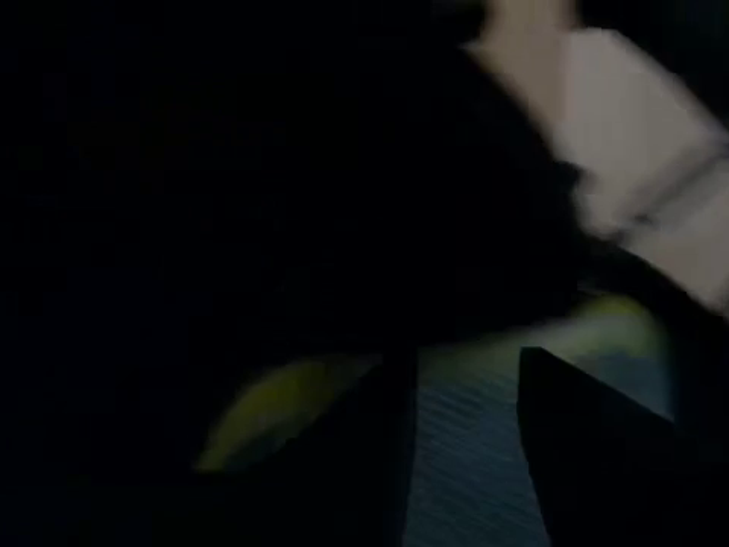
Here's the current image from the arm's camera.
Looking through the camera, the surface at [611, 131] is about 25.5cm away.
The z-distance from the camera to the surface at [722, 252] is 21.6cm.
Seen from the camera, of the surface at [526, 505] and the surface at [637, 110] the further one is the surface at [637, 110].
Of the surface at [492, 392] and the surface at [722, 157], the camera is closer to the surface at [492, 392].
Along the camera's viewing axis, the surface at [442, 418] is 10.4cm out.
The segment joining the surface at [442, 418] and the surface at [637, 110] has a length of 23.4cm.
Going straight from the surface at [722, 252] to the surface at [611, 131] covers 8.5cm.
